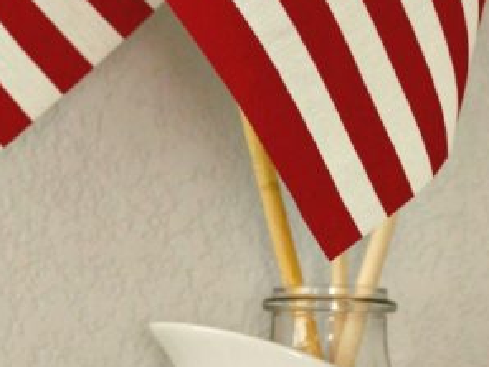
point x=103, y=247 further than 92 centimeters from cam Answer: Yes
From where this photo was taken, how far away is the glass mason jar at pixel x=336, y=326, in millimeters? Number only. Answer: 1399
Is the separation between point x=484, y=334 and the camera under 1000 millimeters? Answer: No
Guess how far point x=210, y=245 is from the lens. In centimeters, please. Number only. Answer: 147.6
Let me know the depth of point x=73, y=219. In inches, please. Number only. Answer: 58.2
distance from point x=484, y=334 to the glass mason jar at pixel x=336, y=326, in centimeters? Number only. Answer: 10.5
